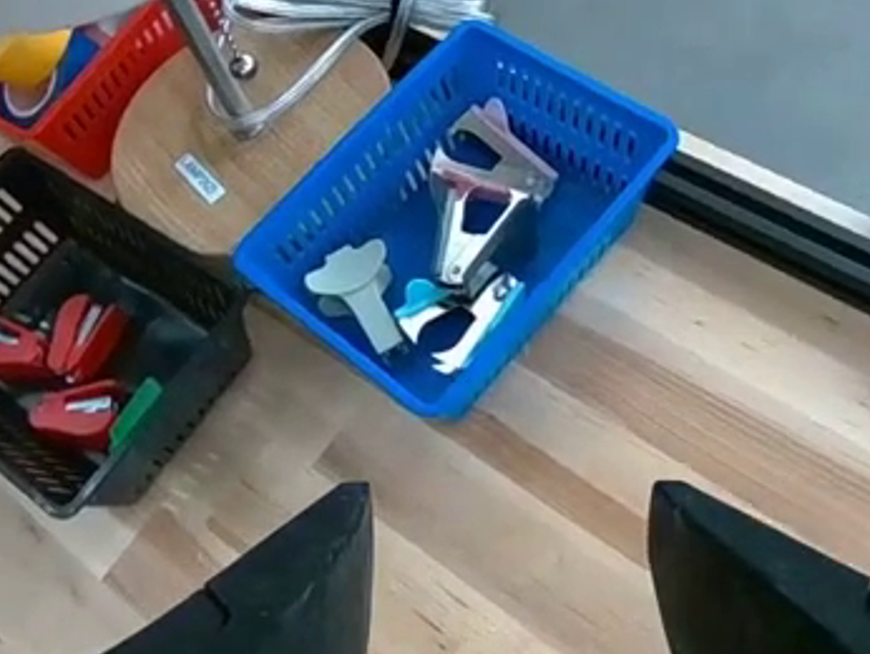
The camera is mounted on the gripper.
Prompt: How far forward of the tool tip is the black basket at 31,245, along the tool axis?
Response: About 29.4 centimeters.

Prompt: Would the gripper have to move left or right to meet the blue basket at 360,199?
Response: Left.

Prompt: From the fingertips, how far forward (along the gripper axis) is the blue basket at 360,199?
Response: About 27.0 centimeters.

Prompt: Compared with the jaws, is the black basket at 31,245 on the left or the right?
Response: Left.

